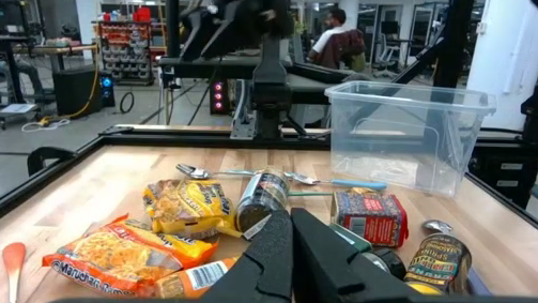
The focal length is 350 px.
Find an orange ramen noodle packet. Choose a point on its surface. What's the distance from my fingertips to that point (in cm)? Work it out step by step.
Where the fingertips would meet: pixel (287, 223), depth ≈ 11.0 cm
Orange ramen noodle packet: pixel (108, 260), depth ≈ 32.9 cm
Forward = object depth - fingertip depth = 32.9 - 11.0 = 21.9 cm
Right of the fingertips ≈ -15.0 cm
Down from the fingertips ≈ 7.4 cm
Total distance = sqrt(forward^2 + right^2 + down^2) = sqrt(21.9^2 + (-15.0)^2 + 7.4^2) = 27.6 cm
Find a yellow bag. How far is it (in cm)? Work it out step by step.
Pixel: (189, 208)
Edge pixels: (145, 209), (232, 209)
Size in pixels = 232 - 145 = 87 px
Physical size ≈ 10.4 cm
Distance = focal length * physical size / size in pixels = 350 * 10.4 / 87 = 41.8 cm
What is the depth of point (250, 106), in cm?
75.6
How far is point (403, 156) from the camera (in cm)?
57.2
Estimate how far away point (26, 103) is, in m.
4.433
